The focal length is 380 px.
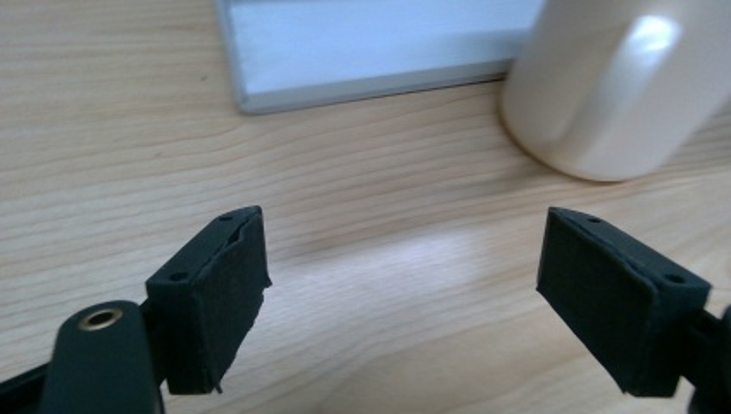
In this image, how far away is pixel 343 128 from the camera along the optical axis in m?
0.187

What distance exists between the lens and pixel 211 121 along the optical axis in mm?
182

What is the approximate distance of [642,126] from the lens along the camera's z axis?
0.480 ft

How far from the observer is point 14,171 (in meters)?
0.157

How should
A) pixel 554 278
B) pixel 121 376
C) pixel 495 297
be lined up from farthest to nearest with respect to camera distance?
pixel 495 297 → pixel 554 278 → pixel 121 376

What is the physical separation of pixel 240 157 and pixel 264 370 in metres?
0.093

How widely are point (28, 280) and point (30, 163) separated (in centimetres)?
5.9

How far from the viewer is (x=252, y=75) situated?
0.592 feet

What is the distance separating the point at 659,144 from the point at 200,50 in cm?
23.3

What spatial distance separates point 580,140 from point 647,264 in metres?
0.107

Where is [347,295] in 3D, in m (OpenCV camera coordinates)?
(-0.007, 0.033, 0.139)

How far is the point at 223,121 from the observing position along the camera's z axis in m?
0.183

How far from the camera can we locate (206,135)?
0.177 m

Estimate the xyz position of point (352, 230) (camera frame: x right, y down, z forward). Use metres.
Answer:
(-0.005, 0.009, 0.155)

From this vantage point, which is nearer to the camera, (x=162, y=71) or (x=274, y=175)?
(x=274, y=175)

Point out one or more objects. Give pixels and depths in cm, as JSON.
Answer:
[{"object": "mug", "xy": [621, 81], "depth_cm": 12.7}]

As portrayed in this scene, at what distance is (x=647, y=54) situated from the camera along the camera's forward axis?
112 mm

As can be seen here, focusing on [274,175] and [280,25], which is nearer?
[274,175]
